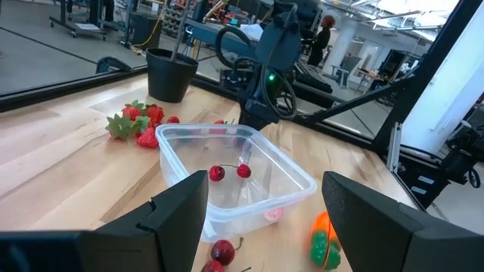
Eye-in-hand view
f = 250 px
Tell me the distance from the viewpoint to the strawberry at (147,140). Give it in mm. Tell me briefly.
Looks like 376mm.
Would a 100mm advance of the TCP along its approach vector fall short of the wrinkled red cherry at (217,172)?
Yes
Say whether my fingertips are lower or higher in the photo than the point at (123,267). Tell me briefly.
In the photo, the fingertips appear higher than the point at (123,267).
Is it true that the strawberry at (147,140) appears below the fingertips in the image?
No.
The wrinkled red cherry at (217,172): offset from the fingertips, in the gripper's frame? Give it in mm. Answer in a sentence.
You'd move 49mm to the left, 111mm down and 217mm forward.
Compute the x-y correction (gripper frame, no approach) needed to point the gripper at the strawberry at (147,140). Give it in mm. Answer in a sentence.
To center the strawberry at (147,140) on the tool axis, the gripper moves 160mm to the left and 77mm down.
